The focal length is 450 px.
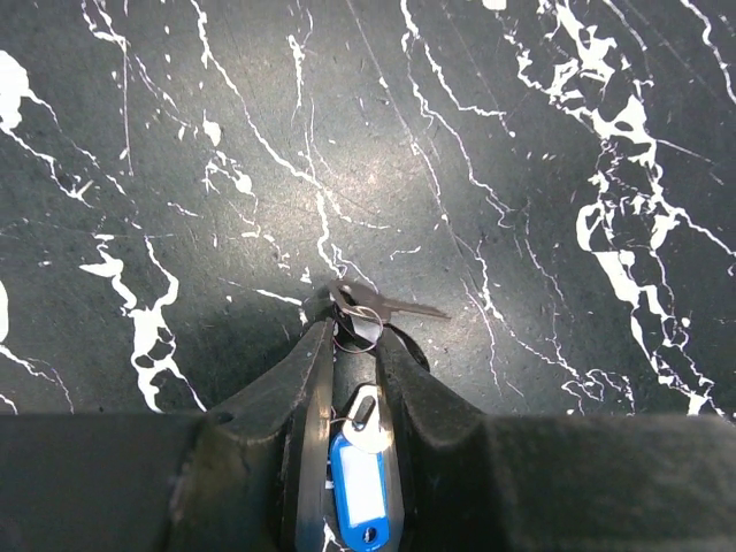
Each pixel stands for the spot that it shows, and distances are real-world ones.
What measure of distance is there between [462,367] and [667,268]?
4.31 inches

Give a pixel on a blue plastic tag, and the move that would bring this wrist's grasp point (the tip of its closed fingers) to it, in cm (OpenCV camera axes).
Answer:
(358,489), offset (0.1, 6.1, 2.1)

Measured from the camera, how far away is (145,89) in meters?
0.162

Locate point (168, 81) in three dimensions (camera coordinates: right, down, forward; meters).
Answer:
(-0.070, -0.073, 0.164)

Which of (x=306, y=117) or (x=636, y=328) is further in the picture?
(x=636, y=328)

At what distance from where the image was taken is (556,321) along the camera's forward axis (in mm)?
194

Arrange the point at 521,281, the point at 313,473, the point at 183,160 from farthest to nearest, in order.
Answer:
the point at 521,281
the point at 183,160
the point at 313,473

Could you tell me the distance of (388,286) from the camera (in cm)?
17.9

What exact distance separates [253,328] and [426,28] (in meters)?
0.139

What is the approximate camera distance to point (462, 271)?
0.185 m

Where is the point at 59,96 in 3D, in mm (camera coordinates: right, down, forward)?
(-105, -64, 156)

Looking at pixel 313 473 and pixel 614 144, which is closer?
pixel 313 473

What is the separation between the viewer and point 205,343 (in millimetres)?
165

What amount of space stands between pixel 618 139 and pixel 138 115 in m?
0.200

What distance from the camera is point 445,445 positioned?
4.2 centimetres

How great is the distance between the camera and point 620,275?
0.657ft

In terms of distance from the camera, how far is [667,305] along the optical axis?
0.205 m

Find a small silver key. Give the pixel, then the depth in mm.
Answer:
(403, 306), 180 mm

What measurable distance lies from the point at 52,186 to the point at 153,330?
2.40 inches
